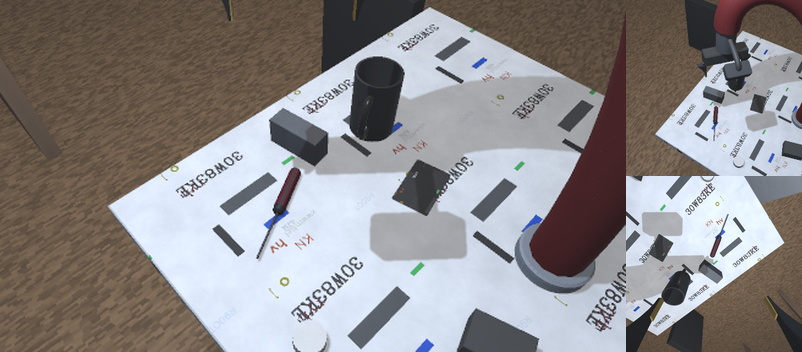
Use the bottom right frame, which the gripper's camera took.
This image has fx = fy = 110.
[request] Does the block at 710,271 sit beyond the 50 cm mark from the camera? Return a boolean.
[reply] false
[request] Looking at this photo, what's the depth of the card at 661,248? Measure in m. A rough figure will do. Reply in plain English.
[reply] The depth of the card at 661,248 is 0.37 m.
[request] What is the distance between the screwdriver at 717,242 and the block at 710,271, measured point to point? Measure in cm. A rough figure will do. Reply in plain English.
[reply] The straight-line distance between the screwdriver at 717,242 and the block at 710,271 is 10 cm.
